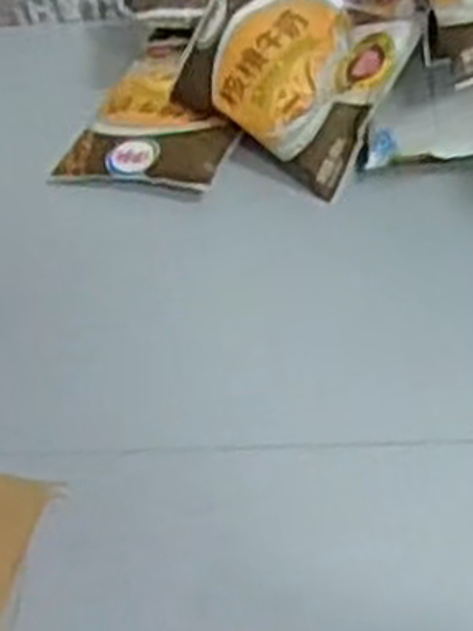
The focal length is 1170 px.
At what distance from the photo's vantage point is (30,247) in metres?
0.615

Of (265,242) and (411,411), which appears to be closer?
(411,411)

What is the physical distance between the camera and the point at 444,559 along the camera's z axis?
436 mm

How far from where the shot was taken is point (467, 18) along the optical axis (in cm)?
56.3

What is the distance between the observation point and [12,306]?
585 mm

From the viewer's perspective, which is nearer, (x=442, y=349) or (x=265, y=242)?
(x=442, y=349)

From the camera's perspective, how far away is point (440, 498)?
17.86 inches

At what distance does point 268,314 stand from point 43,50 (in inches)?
11.98

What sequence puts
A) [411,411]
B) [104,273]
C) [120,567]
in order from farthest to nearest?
[104,273]
[411,411]
[120,567]

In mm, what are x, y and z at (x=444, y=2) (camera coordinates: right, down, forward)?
(100, -149, 577)

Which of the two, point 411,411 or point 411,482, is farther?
point 411,411

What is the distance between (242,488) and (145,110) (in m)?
0.281

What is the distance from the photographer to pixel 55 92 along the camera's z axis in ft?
2.441

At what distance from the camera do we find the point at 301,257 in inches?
23.98

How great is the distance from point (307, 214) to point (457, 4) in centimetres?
12.8

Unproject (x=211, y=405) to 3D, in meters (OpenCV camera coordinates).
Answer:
(-0.012, 0.043, 0.554)

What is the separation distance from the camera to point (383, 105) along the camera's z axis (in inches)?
24.90

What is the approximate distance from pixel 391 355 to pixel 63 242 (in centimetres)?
18.3

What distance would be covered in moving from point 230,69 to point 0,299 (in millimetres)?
176

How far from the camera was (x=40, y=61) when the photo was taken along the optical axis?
785mm

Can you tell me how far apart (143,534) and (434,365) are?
17.8cm

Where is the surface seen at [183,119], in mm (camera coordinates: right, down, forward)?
(-29, -107, 664)

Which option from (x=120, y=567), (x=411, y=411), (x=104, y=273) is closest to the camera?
(x=120, y=567)
